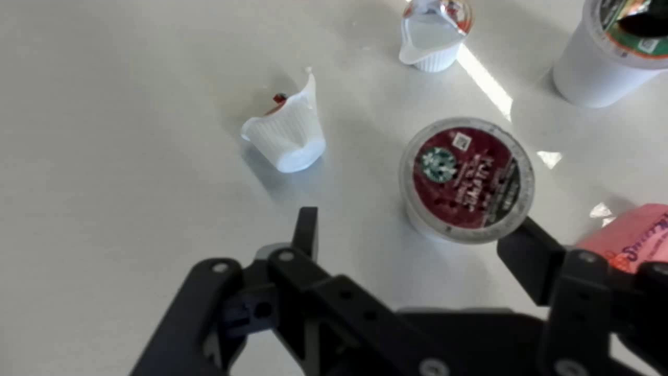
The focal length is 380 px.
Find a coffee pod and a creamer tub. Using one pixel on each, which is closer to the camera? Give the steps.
Coffee pod: at (467, 180), depth ≈ 14.8 cm
Creamer tub: at (433, 39), depth ≈ 18.1 cm
Compare the depths: 14.8 < 18.1
Answer: coffee pod
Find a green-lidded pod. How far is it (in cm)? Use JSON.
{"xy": [608, 57], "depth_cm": 15.9}
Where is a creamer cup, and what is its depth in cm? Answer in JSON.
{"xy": [293, 130], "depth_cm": 18.6}
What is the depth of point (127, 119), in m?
0.22
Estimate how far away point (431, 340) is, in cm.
7.7
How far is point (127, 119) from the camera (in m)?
0.22
